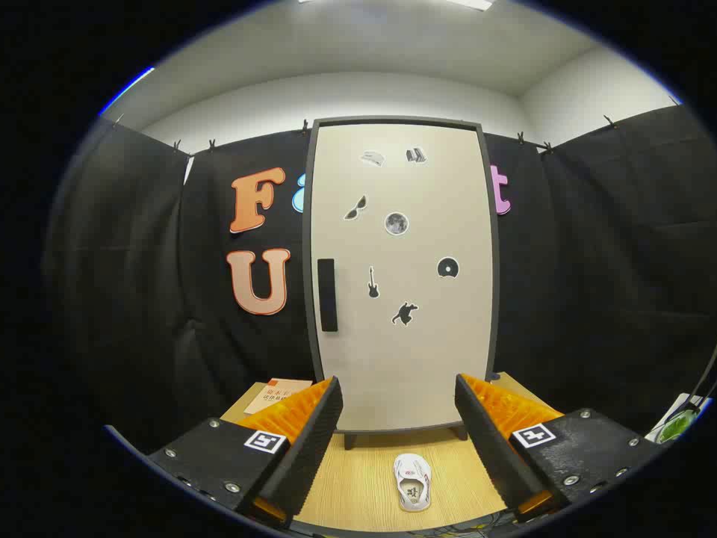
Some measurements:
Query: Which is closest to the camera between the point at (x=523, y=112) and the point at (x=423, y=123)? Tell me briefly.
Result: Pretty sure it's the point at (x=423, y=123).
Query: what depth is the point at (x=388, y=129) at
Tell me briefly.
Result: 16.6 inches or so.
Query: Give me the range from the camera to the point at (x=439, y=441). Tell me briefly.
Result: 18.4 inches.
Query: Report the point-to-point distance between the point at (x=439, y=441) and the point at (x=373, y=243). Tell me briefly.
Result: About 23.8 inches.
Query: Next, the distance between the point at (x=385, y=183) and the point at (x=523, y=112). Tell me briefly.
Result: That's roughly 65.5 inches.
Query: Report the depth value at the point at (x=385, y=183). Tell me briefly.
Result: Around 16.6 inches.
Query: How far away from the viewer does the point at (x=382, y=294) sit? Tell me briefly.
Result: It's roughly 16.9 inches from the lens.
